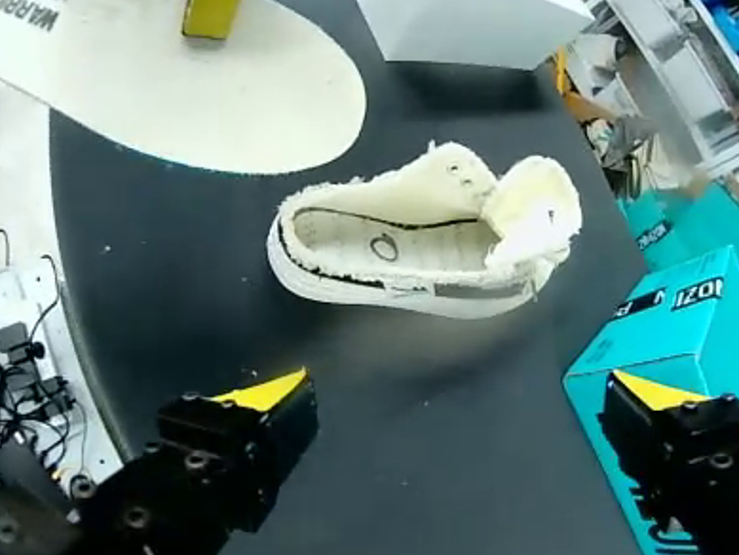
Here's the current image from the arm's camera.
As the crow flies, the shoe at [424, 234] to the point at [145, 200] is 23.4 cm.
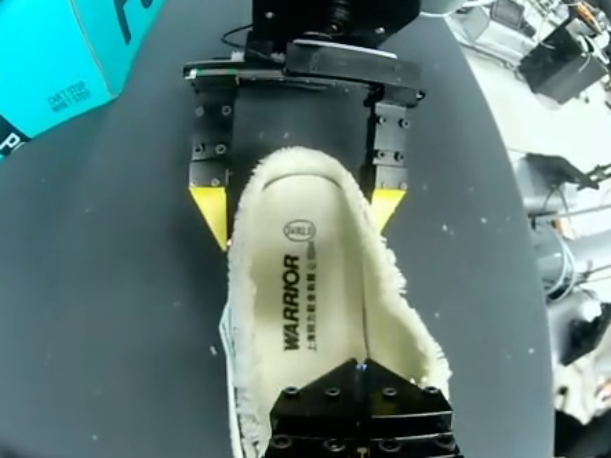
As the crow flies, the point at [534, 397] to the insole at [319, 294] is 23.2 cm.
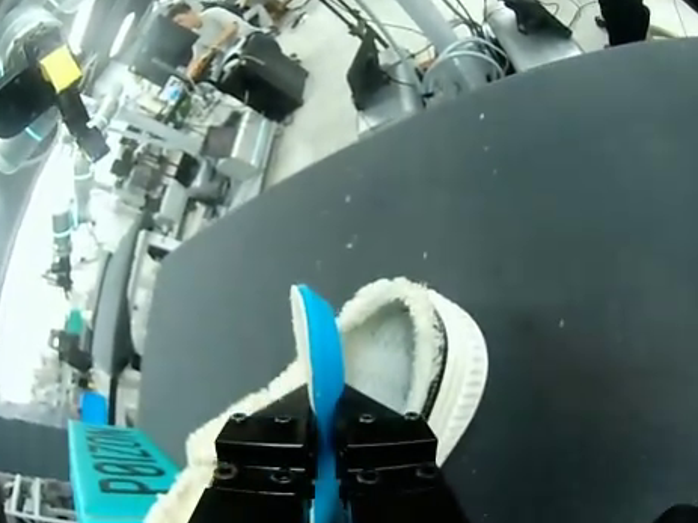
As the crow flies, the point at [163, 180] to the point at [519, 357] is 415.1 cm.
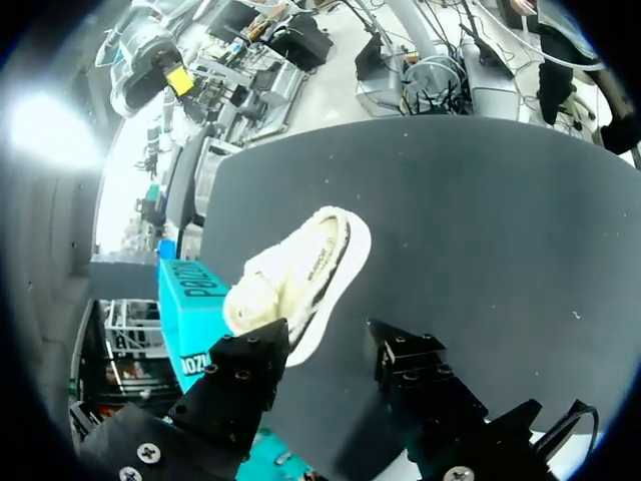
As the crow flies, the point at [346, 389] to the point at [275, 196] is 35.6 cm.
